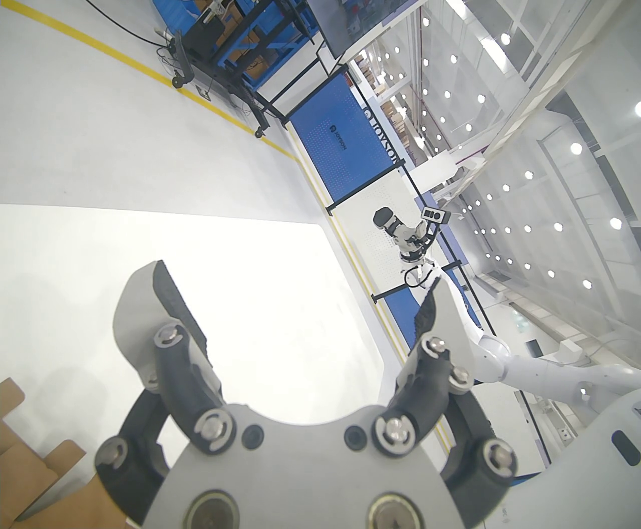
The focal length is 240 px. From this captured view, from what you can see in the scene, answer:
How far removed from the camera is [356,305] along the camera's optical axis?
0.900 meters

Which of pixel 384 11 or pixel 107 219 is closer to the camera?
pixel 107 219

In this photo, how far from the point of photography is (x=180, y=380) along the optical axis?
2.74 inches

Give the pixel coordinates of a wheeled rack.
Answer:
(220, 60)

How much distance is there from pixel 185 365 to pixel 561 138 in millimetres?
5754

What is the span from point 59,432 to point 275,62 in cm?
346.4

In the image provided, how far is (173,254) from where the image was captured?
0.327m

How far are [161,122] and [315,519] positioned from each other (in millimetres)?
1822

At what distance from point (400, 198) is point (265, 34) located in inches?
87.88

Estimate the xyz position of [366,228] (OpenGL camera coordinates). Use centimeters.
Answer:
(82.9, 55.7, -331.6)

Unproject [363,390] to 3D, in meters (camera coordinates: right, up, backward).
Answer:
(0.159, -0.339, -0.661)

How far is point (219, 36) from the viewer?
1.711 meters

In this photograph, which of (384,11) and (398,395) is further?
(384,11)

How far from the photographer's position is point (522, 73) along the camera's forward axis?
10.410 feet

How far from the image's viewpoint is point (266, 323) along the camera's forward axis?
43.6 centimetres

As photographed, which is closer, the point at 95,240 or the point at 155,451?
the point at 155,451

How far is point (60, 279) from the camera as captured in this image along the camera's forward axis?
8.20 inches

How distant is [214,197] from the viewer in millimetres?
1469
